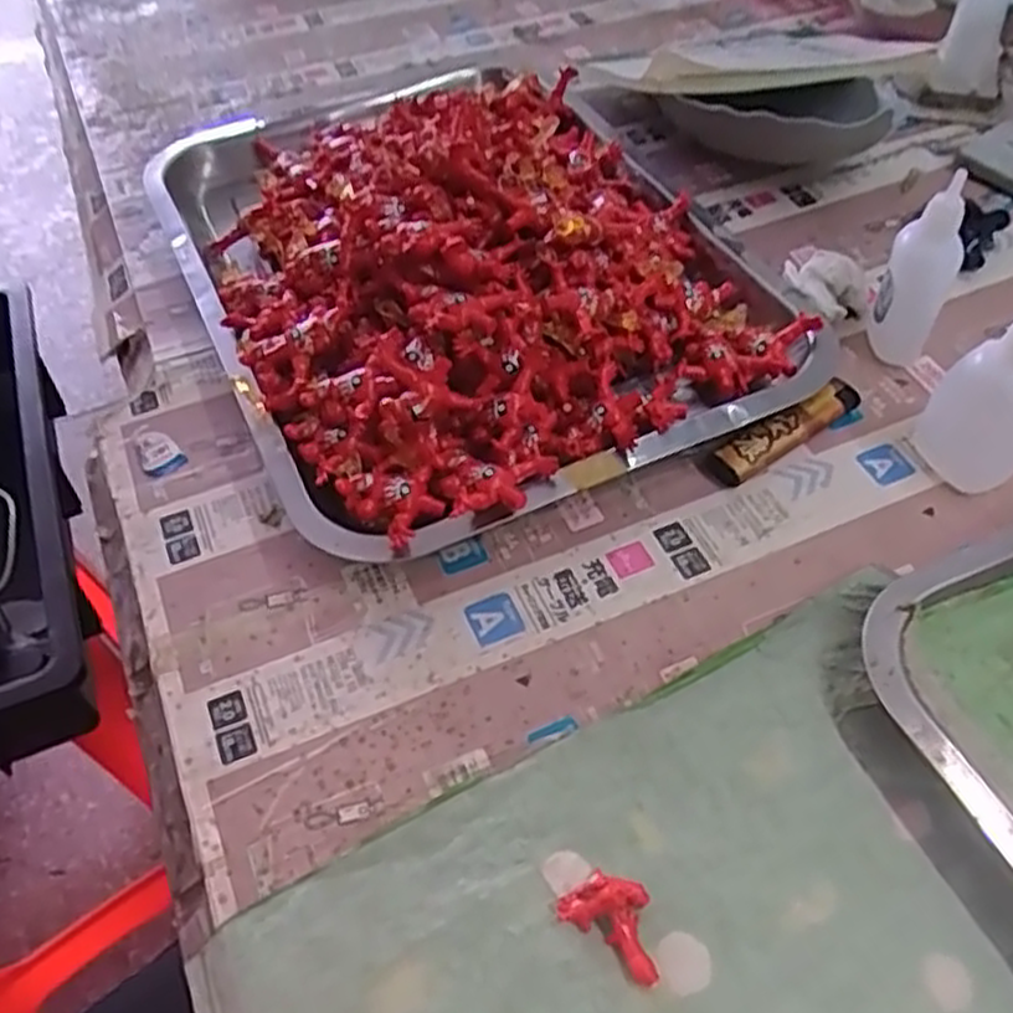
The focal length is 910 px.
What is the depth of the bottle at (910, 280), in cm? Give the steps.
Opposite edges: (960, 168), (890, 365)
Real span ≈ 9.6 cm
Span in pixels = √((960 - 890)² + (365 - 168)²) = 209 px
Distance = focal length × real span / span in pixels = 910 × 9.6 / 209 = 41.8 cm
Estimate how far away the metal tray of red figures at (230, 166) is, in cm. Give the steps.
Opposite edges: (306, 542), (832, 329)
Real span ≈ 28.8 cm
Span in pixels = √((832 - 306)² + (542 - 329)²) = 567 px
Distance = focal length × real span / span in pixels = 910 × 28.8 / 567 = 46.2 cm
